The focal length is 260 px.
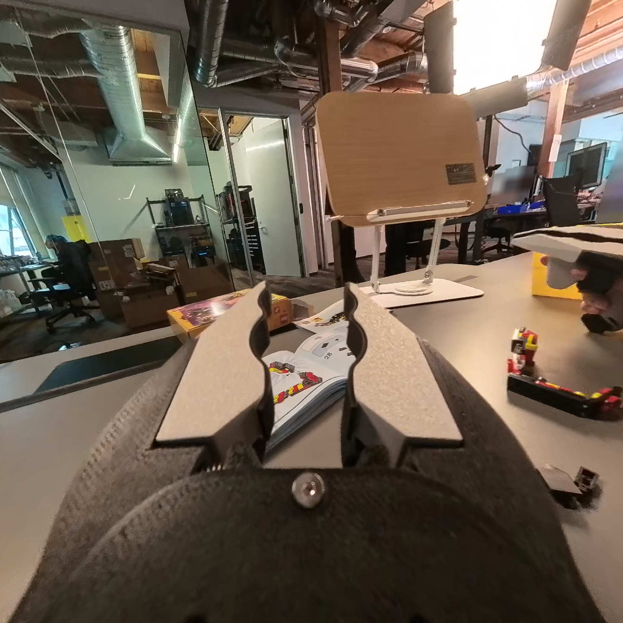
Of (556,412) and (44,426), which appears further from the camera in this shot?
(44,426)

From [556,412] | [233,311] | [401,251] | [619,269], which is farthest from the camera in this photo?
[401,251]

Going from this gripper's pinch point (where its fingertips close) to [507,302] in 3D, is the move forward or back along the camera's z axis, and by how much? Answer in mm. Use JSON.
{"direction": "forward", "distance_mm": 294}

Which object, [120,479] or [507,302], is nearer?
[120,479]

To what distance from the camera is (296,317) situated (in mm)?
439

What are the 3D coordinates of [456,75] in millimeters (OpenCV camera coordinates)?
(423, -689, 762)

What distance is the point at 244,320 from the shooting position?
4.05 inches

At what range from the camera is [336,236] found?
3.08m

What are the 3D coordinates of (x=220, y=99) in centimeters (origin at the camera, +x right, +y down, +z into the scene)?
(-114.1, -266.8, 328.9)

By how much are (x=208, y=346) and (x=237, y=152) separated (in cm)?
540.0

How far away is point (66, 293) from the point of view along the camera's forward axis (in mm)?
3101

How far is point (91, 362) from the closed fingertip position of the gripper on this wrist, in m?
0.40

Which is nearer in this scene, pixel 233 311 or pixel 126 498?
pixel 126 498

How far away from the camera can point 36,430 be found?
0.812 feet

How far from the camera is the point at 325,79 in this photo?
2634 mm

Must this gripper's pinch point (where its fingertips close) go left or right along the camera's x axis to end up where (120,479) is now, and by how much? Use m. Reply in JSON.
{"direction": "left", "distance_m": 0.040}

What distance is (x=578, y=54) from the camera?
13.096ft

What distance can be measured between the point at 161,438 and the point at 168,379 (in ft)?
0.06

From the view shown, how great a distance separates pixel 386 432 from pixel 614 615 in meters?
0.14

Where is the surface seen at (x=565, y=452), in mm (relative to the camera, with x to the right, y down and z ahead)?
(169, 94, 174)

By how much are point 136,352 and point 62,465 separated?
0.705 feet

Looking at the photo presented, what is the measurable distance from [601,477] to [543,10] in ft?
3.21

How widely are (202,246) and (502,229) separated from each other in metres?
4.62

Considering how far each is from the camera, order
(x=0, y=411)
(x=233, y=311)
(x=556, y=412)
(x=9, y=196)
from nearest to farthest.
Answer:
(x=233, y=311) < (x=556, y=412) < (x=0, y=411) < (x=9, y=196)

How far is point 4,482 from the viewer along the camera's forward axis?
0.19m

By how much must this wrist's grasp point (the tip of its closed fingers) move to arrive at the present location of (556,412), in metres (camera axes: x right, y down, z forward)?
(0.194, 0.095, 0.055)

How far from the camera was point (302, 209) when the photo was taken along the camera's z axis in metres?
4.23
